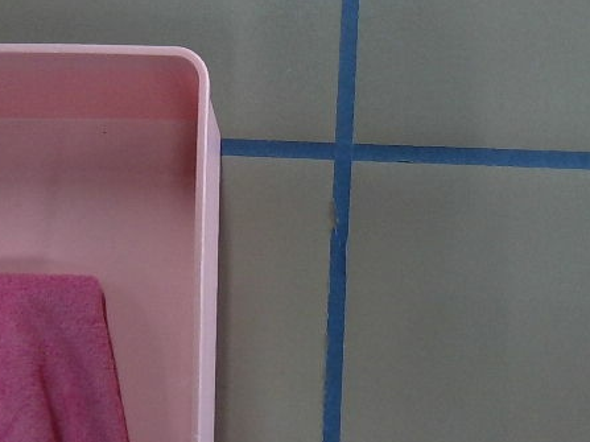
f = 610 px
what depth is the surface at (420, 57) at 14.3 inches
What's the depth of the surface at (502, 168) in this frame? 14.2 inches
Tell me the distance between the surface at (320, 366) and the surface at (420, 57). 7.5 inches
